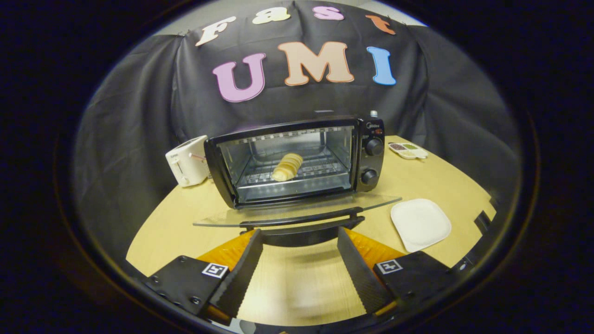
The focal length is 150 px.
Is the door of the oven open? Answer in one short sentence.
Yes, the oven door is open.
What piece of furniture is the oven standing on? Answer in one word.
Table
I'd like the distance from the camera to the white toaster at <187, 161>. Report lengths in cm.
42.7 cm.
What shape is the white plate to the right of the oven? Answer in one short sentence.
The plate is square with rounded corners.
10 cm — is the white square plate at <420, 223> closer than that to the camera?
No.
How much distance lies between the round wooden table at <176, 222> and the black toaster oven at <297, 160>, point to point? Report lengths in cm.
41.6 cm.
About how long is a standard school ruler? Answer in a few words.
About 30 centimetres
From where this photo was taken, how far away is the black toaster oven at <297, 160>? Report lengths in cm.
34.1 cm.
